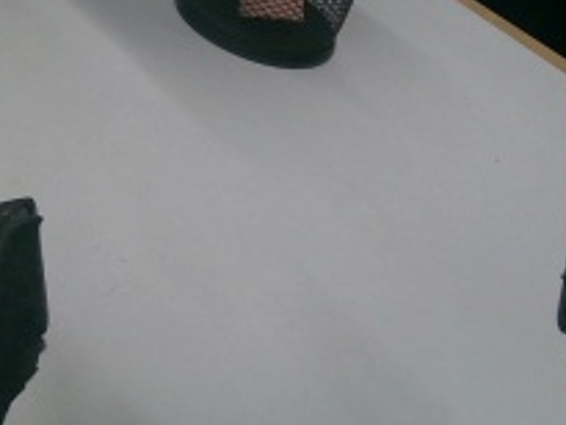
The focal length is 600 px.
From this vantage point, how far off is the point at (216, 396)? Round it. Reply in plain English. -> Close to 0.15 metres.
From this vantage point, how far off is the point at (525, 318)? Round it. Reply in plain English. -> Close to 0.21 metres.
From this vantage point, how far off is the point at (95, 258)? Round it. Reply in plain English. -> Close to 0.16 metres.
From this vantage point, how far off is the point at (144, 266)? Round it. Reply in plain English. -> Close to 0.17 metres.
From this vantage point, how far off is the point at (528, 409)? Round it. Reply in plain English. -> Close to 0.18 metres.
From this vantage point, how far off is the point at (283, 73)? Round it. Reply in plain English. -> Close to 0.27 metres.
